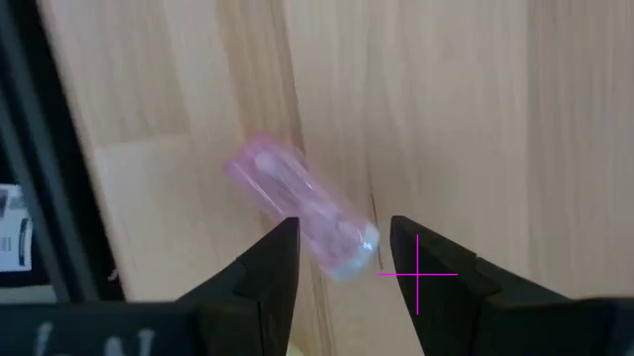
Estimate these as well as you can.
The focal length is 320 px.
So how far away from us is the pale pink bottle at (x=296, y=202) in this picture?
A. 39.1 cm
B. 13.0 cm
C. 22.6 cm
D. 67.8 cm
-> B
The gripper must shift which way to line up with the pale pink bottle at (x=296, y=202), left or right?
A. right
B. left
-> B
